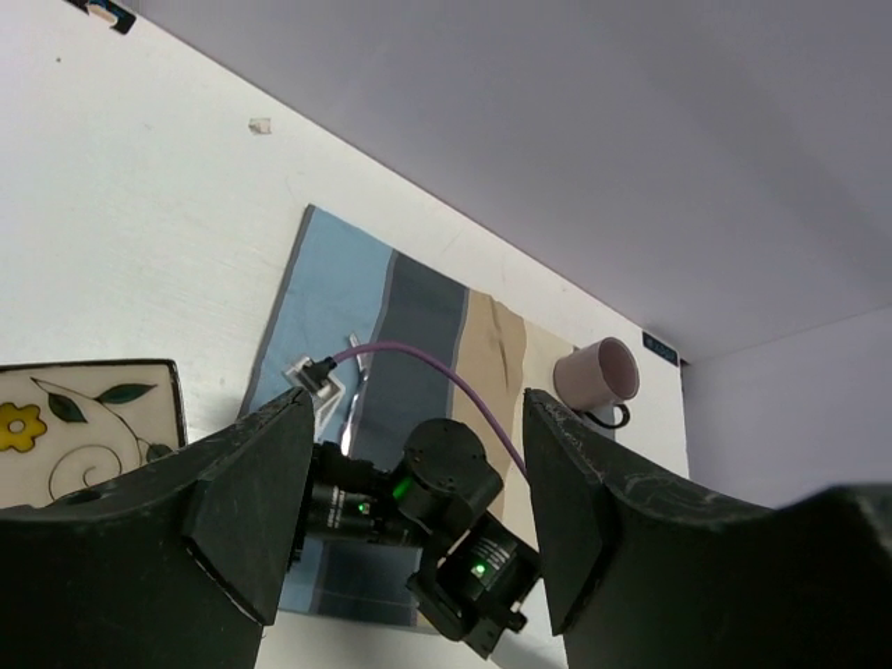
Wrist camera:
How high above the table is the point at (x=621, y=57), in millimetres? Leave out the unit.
296
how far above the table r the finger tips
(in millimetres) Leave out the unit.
391
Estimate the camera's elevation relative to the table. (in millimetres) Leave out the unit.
512
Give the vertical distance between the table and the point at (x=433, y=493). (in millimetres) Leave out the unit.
215
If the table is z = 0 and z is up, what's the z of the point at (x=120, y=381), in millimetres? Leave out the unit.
42
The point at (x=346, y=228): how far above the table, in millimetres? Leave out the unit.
0
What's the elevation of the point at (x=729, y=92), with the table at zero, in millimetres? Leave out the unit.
345
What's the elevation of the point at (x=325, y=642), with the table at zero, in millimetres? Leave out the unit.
0
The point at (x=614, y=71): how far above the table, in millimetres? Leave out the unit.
282
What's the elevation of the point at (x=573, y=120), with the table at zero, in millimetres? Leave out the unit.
211
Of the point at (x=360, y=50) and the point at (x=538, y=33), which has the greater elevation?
point at (x=538, y=33)
